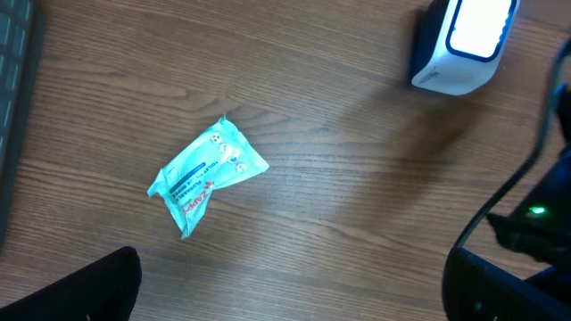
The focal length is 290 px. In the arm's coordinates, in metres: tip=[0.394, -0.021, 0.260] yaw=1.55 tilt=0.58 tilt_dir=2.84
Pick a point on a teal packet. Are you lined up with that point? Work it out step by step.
Teal packet: at (219, 160)
Going straight down, the gripper lands at: (245, 210)
Offset right in the picture ≈ -0.032 m
Offset up in the picture ≈ 0.057 m
Picture right, in the arm's axes = (cos(yaw), sin(yaw)) = (cos(1.55), sin(1.55)) = (0.021, 1.000)
Picture up, in the arm's axes = (-sin(yaw), cos(yaw)) = (-1.000, 0.021)
Move = offset right * picture right + offset up * picture up = -0.032 * (0.021, 1.000) + 0.057 * (-1.000, 0.021) = (-0.058, -0.031) m
New position = tip + move = (0.394, -0.021) + (-0.058, -0.031) = (0.336, -0.052) m
Distance to move = sqrt((-0.058)^2 + (-0.031)^2) = 0.066 m
Lined up (within 0.02 m)? 0.066 >= 0.02, so no
